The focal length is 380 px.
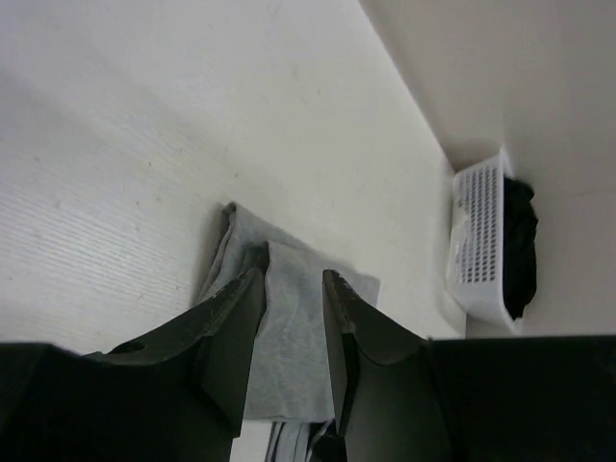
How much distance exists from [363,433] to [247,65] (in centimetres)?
33.2

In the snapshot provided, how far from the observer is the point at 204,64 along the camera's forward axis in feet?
0.97

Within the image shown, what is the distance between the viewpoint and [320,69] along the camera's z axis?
1.404 feet

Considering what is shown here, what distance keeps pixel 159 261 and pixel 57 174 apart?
0.08 metres

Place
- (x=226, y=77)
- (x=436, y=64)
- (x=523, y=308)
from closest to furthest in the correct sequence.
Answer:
(x=226, y=77)
(x=436, y=64)
(x=523, y=308)

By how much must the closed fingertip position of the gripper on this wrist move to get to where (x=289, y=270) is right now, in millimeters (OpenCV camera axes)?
(-5, 14, 183)

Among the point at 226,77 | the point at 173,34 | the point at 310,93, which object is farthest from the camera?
the point at 310,93

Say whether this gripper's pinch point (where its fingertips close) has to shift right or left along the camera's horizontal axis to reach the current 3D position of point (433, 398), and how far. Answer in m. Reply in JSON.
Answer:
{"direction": "right", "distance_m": 0.017}

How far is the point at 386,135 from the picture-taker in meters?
0.56

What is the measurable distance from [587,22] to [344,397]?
2.150ft

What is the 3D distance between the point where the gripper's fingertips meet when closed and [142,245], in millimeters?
139

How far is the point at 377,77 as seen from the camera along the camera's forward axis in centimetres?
54.8

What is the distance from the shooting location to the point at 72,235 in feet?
0.70

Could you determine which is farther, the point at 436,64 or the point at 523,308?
the point at 523,308

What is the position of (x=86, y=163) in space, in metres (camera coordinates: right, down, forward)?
(-0.128, -0.044, 0.222)

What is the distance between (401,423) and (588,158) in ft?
2.96

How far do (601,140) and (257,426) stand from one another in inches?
30.54

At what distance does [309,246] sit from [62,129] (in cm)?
23.9

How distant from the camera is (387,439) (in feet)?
0.18

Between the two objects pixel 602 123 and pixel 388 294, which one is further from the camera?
pixel 602 123

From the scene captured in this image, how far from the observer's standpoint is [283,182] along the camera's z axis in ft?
1.19

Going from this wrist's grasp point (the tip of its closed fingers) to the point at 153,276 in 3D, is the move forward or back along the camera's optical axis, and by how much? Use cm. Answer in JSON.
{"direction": "forward", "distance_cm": 10.2}

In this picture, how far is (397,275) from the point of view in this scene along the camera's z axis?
55.5 cm

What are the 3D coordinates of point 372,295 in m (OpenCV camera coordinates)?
(0.091, 0.076, 0.480)

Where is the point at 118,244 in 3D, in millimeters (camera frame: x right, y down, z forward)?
(-114, 5, 234)

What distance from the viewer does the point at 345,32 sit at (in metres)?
0.48

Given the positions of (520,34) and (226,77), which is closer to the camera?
(226,77)
